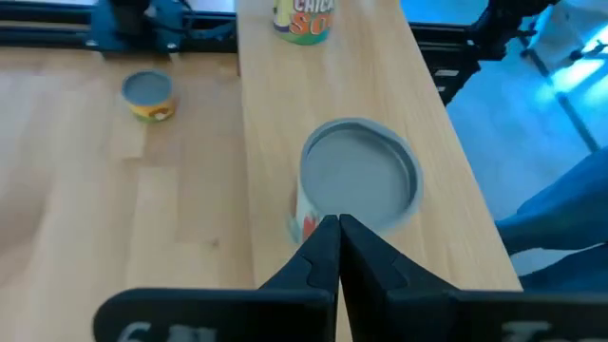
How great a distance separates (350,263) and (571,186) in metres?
0.89

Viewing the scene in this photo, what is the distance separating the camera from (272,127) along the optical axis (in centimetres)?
26.2

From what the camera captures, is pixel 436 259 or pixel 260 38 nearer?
pixel 436 259

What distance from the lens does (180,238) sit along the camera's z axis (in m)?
0.35

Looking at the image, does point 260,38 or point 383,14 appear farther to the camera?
point 383,14

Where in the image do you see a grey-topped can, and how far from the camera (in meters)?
[359,185], 0.164 meters

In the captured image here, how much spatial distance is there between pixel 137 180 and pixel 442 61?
52.9cm

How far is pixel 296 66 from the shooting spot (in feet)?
0.98

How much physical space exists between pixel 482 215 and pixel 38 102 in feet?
1.78

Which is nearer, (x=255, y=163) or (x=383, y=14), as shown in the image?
(x=255, y=163)

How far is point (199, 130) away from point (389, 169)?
324 mm

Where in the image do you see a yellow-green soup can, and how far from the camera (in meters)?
[304, 19], 0.293 meters

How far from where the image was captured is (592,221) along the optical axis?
26.76 inches

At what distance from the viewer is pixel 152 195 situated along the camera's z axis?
1.215 feet

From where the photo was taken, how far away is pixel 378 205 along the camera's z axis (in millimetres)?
160

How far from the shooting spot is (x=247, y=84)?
0.28 meters

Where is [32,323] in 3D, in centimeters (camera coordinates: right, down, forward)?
(-26.4, 14.4, 29.4)

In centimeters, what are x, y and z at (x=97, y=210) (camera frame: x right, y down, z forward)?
(-24.2, 4.2, 35.2)

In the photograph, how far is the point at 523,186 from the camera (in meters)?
1.48
